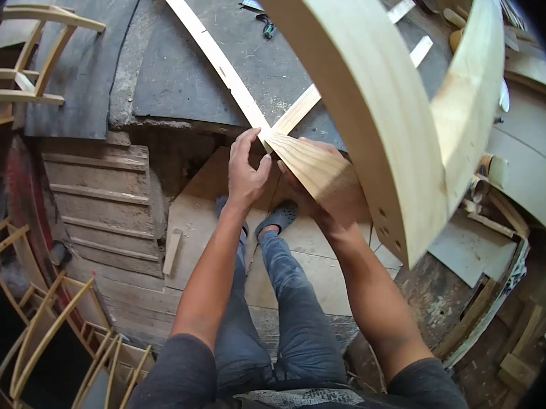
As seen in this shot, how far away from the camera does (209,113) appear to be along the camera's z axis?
1.788 feet

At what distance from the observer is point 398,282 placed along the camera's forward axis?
49.55 inches

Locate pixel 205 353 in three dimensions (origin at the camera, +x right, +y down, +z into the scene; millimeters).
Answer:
(-89, 204, 227)

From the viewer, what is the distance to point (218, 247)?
0.341 m

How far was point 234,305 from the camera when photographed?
48.0cm

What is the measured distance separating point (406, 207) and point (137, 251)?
114.9cm

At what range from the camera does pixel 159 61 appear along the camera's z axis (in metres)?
0.454

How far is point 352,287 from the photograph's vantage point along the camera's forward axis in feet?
0.954

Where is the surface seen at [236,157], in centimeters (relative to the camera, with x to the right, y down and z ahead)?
(-6.2, -8.1, 35.7)

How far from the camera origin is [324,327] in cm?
49.3

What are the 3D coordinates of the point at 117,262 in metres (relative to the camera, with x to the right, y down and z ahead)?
(-0.897, 0.341, 0.961)

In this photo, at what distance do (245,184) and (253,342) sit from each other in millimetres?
386

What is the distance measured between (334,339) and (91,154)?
1.026 metres

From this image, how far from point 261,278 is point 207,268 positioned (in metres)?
0.894

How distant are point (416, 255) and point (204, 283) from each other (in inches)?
11.96

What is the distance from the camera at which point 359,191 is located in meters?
0.136

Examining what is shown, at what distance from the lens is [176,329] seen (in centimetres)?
27.3
